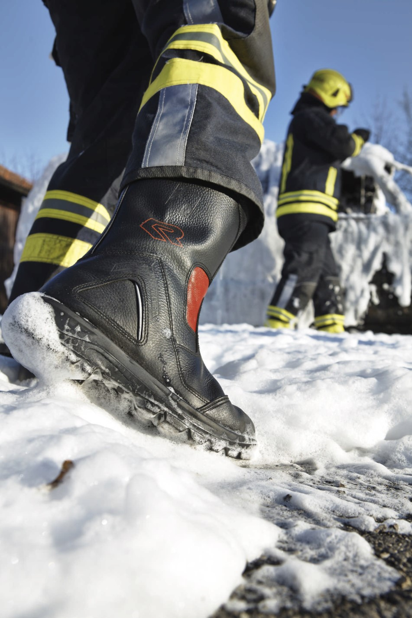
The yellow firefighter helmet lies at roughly 4.01 metres from the camera.
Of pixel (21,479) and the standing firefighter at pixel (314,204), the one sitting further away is the standing firefighter at pixel (314,204).
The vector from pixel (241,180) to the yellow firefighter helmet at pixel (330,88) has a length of 2.93 metres.
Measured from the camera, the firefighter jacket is 3.84 metres away.
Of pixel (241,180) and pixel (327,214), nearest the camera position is pixel (241,180).
